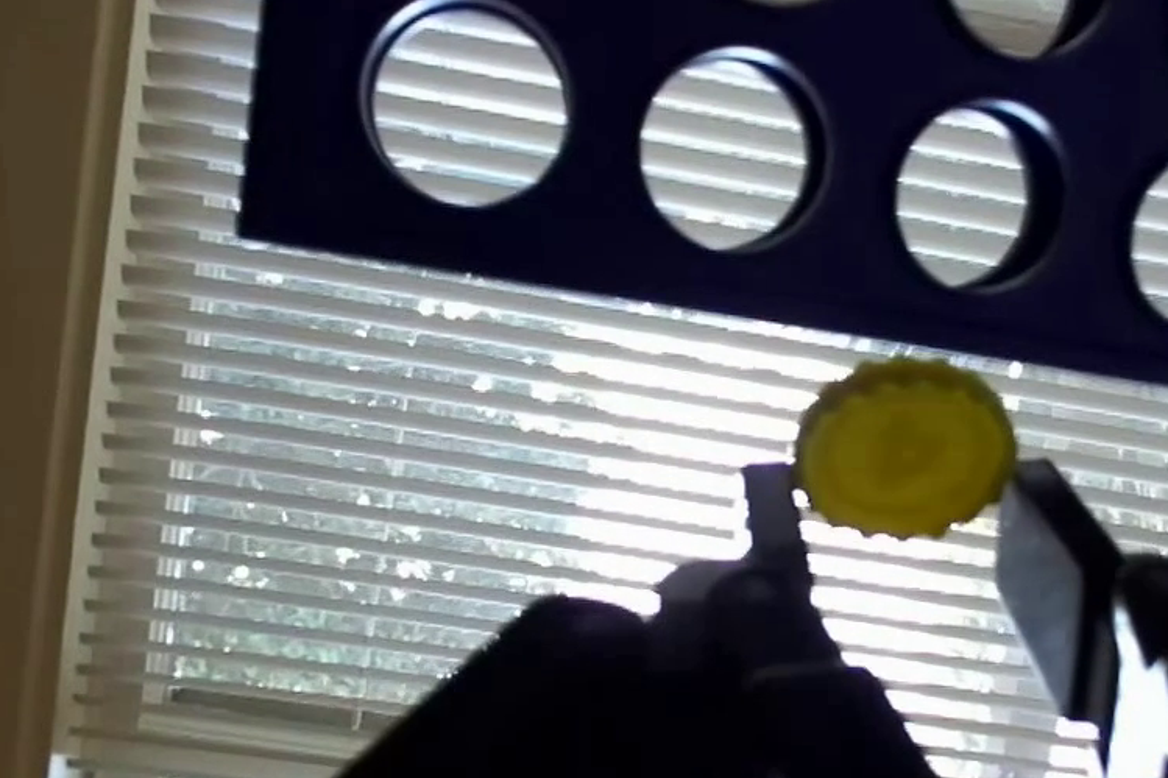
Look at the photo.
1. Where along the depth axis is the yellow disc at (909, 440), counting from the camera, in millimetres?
162 millimetres.
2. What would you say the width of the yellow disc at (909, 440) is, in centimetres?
3.1 centimetres.
